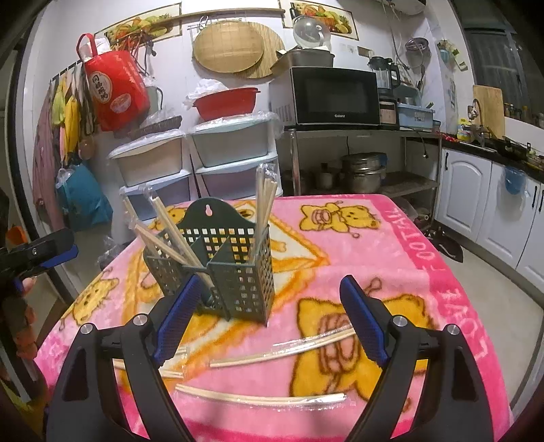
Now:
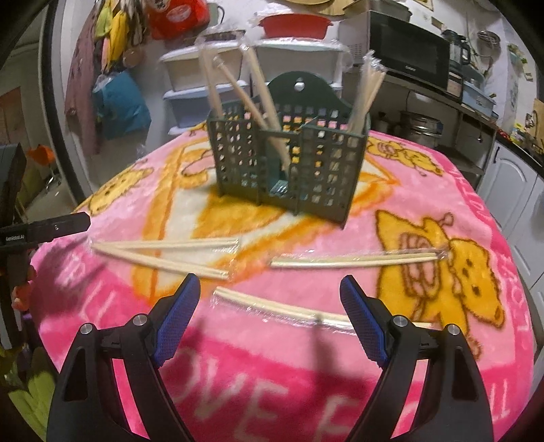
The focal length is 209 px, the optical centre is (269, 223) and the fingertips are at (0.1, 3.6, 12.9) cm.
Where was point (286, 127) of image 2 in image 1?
[208, 247]
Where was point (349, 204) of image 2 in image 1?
[266, 307]
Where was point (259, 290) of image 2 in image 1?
[204, 384]
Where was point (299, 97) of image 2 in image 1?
[211, 221]
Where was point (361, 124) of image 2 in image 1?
[260, 241]
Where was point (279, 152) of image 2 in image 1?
[202, 279]
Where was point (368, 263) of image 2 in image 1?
[286, 354]
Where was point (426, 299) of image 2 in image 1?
[341, 373]
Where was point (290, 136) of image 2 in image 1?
[203, 270]
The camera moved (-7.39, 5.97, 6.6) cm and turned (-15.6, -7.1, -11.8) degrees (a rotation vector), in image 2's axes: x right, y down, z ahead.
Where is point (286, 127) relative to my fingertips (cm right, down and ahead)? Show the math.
In image 1: (208, 247)
Lens distortion: too large to triangulate
Depth by eye ≈ 25.4 cm
Right of the camera ≈ 2.2 cm
Down from the camera ≈ -12.7 cm
Offset = (right, down, depth) - fingertips = (2.2, -12.7, 25.4) - (0.1, 3.6, 12.9) = (2.1, -16.3, 12.5) cm
Between the fingers? no
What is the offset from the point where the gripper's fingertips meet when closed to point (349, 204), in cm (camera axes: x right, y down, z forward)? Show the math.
In image 1: (266, 307)
Lens distortion: too large to triangulate
Depth by eye ≈ 20.8 cm
Right of the camera ≈ 8.3 cm
Down from the camera ≈ -2.0 cm
Offset = (right, down, depth) - fingertips = (8.3, -2.0, 20.8) - (0.1, 3.6, 12.9) = (8.2, -5.6, 7.9) cm
Between the fingers? no
